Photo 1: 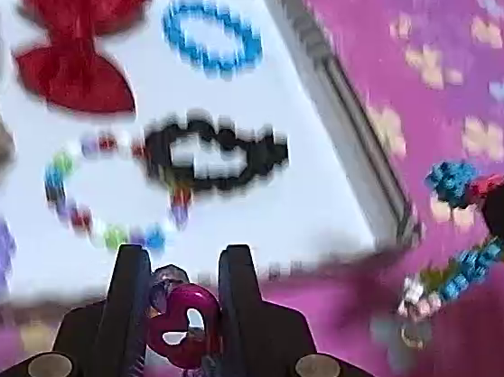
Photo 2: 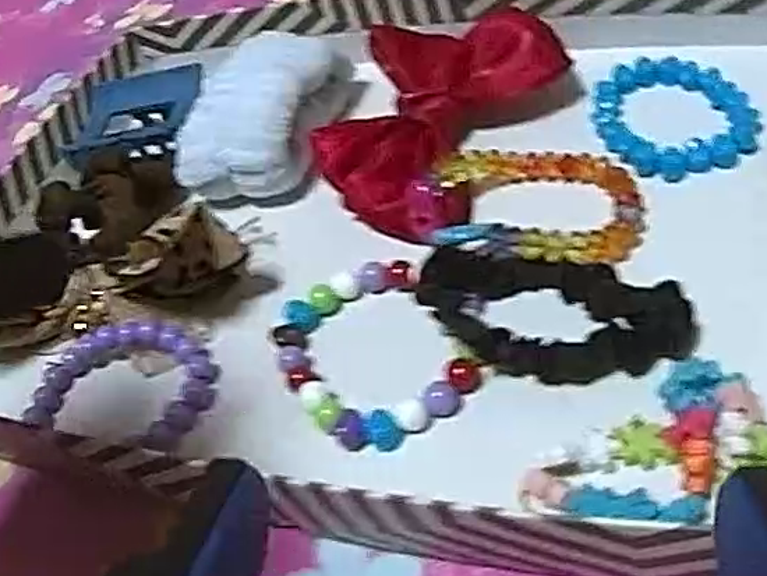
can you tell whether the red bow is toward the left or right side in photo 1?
left

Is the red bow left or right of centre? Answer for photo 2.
right

